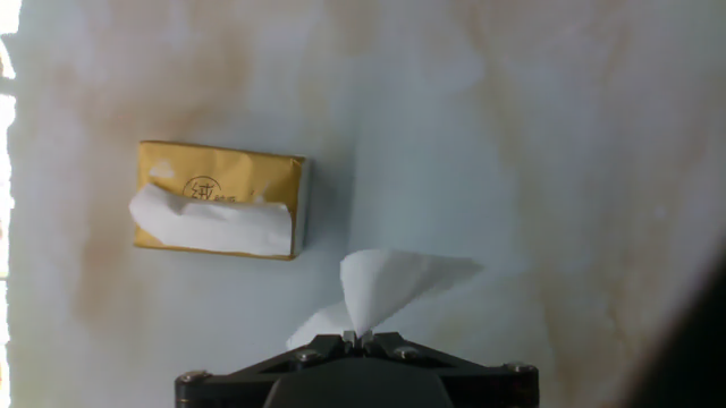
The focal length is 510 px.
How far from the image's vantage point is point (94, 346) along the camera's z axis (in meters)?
0.481

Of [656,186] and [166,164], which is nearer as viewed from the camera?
[166,164]

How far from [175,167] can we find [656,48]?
1.391 ft

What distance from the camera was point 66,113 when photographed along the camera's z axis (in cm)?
46.5

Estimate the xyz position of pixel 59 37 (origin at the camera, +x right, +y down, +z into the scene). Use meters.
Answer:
(-0.275, -0.145, 0.460)

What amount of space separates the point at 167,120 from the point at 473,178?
11.13 inches

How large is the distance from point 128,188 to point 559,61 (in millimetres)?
404

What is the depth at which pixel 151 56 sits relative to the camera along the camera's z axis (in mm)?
462

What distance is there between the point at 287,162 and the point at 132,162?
0.158 metres

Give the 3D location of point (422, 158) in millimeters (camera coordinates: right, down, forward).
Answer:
(51, -38, 466)

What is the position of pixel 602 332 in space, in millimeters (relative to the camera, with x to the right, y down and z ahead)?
(218, 123, 476)

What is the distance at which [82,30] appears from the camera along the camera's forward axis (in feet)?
1.508

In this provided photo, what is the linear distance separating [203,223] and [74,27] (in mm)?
228

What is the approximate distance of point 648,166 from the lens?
0.463 m

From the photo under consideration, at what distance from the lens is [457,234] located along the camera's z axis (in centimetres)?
47.1

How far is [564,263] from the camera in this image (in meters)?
0.471

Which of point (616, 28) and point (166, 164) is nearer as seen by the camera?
point (166, 164)

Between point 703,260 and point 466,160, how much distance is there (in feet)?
0.772

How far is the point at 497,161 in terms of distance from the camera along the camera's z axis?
465 mm

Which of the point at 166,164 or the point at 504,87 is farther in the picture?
the point at 504,87

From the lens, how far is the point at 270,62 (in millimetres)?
462
